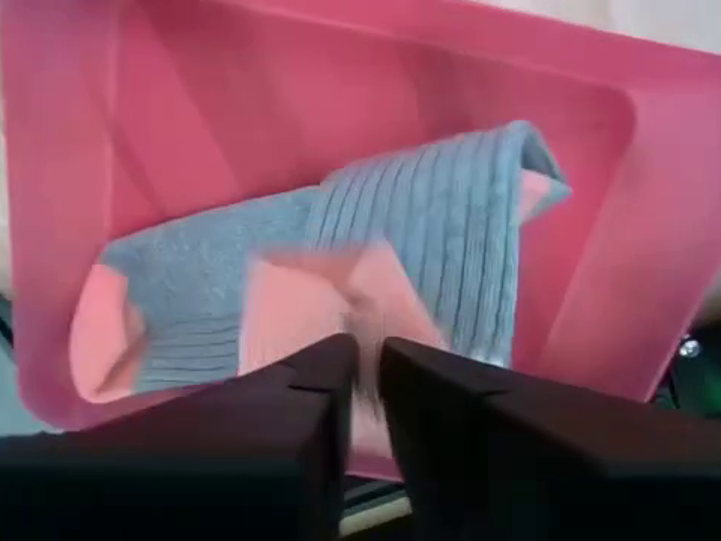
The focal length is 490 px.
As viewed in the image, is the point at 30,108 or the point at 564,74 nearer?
the point at 30,108

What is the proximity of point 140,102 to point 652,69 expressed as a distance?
226 mm

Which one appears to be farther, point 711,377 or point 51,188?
point 711,377

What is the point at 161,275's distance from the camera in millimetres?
228

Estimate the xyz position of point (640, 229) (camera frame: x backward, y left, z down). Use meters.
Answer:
(-0.230, -0.126, -0.019)

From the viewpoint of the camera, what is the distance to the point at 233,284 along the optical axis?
231 millimetres

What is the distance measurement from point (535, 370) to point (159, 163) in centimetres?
22.4

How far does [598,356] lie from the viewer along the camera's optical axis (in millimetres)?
240

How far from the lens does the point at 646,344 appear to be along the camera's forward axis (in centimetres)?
21.5

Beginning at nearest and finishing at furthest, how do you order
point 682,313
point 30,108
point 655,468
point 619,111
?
1. point 655,468
2. point 30,108
3. point 682,313
4. point 619,111

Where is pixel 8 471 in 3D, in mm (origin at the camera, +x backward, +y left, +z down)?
(-31, 24, 14)

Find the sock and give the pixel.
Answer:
[305,308]

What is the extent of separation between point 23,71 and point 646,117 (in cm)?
25.7

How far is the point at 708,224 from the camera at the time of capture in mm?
195

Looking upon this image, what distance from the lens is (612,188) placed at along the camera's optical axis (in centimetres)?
24.2

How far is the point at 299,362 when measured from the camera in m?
0.076

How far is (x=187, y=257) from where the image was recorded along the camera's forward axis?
22.6 centimetres

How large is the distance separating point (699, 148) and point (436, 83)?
0.111 m
